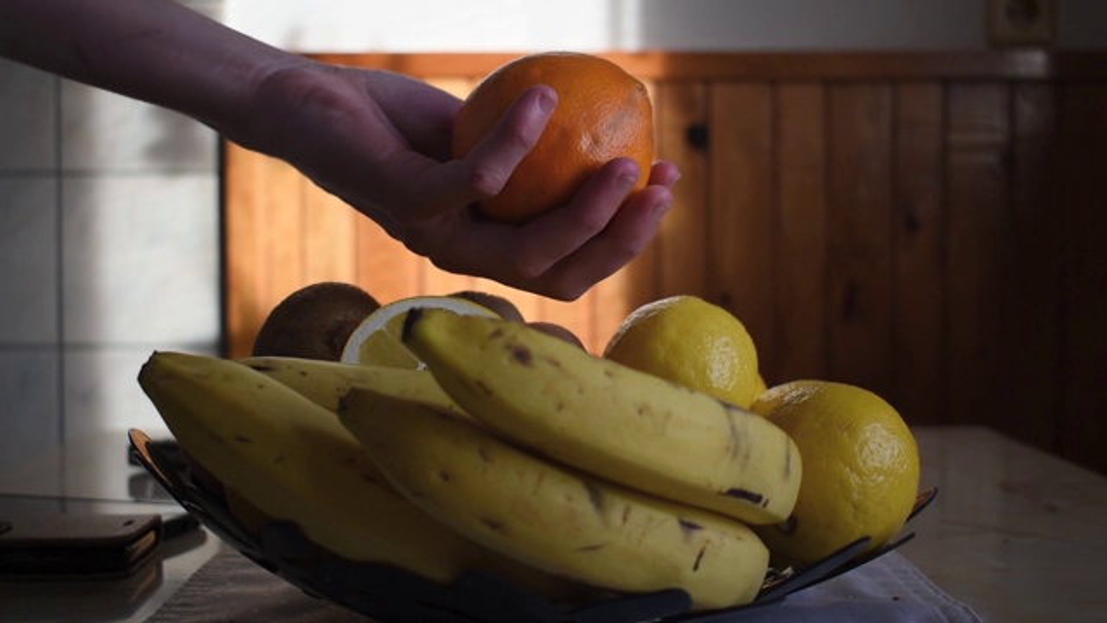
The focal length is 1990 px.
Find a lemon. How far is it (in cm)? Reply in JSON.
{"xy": [841, 469], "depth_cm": 75.7}
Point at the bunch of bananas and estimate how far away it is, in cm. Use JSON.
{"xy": [492, 459], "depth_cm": 63.2}
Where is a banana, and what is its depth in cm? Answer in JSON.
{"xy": [308, 469], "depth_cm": 66.4}
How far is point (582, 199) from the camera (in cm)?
93.0
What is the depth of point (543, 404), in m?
0.625
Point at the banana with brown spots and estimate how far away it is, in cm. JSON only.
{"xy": [554, 507], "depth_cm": 63.4}
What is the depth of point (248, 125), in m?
1.064
